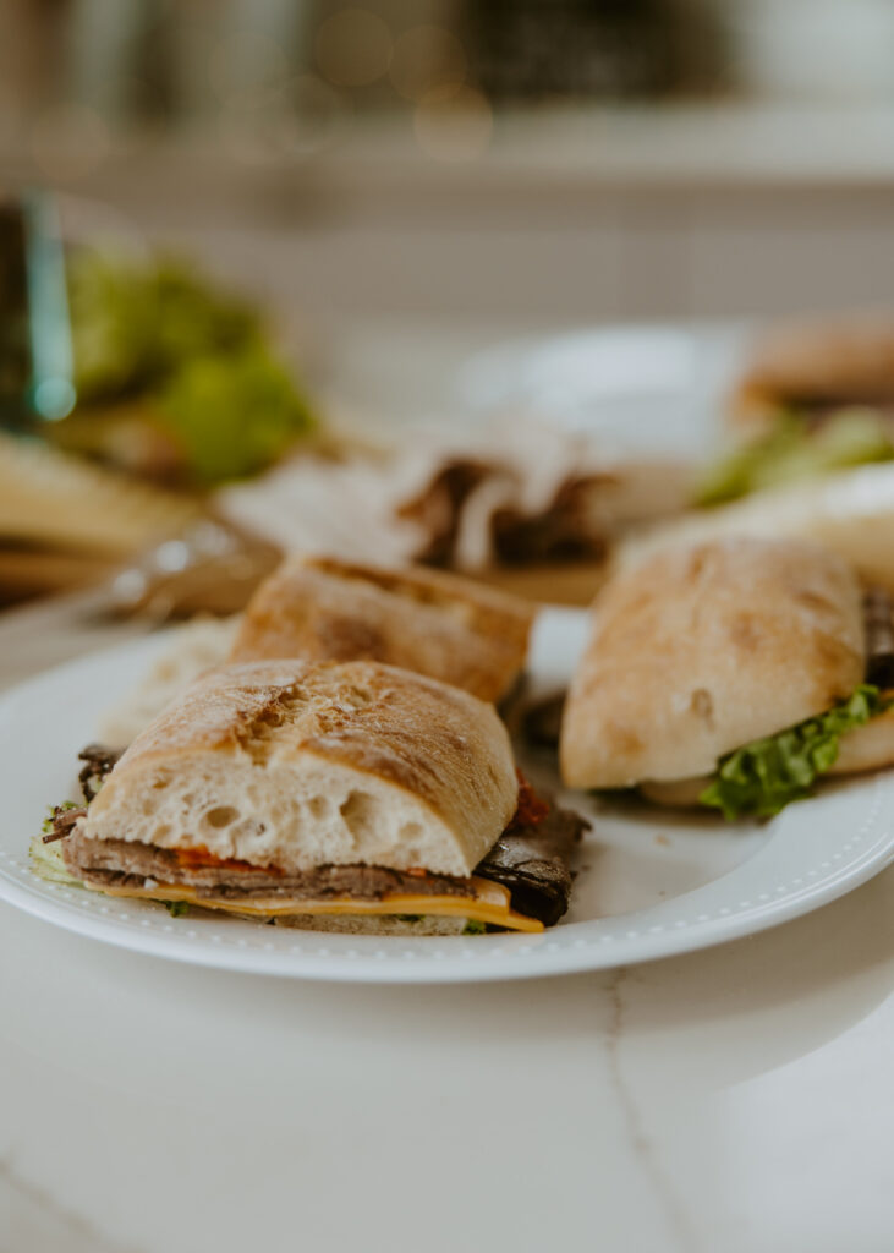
> Need the sandwich seen at x=324, y=806's length. (Unit: mm)
approx. 114 millimeters
> What would a ruler say the cheddar cheese slice is, lengthwise, in mm?
approx. 96 millimeters
